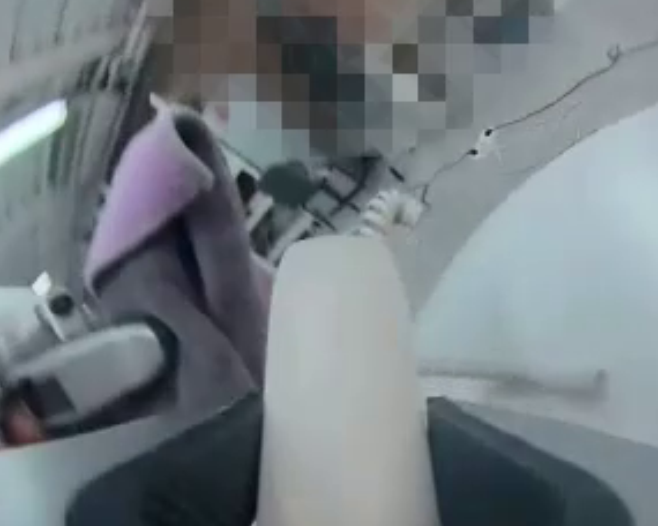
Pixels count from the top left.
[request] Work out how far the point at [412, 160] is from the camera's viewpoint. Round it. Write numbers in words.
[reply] Eight feet
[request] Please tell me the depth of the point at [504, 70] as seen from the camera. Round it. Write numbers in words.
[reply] Six feet
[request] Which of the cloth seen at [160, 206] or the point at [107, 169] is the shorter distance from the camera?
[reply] The cloth seen at [160, 206]
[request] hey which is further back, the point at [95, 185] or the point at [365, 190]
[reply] The point at [95, 185]
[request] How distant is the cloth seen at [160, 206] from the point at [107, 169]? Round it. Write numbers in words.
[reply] Seventeen feet
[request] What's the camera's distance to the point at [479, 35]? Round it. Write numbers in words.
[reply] Seven feet
